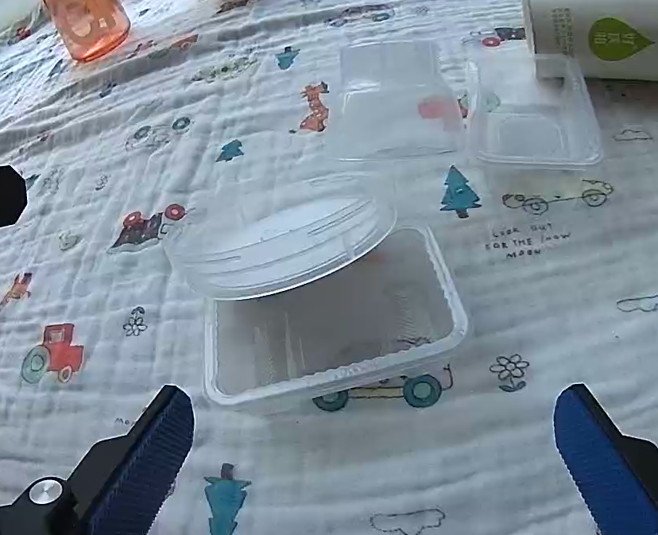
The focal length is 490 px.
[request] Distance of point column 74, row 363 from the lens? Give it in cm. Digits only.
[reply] 20.8
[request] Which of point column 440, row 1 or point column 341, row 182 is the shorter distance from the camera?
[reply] point column 341, row 182
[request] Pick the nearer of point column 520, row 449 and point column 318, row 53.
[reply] point column 520, row 449
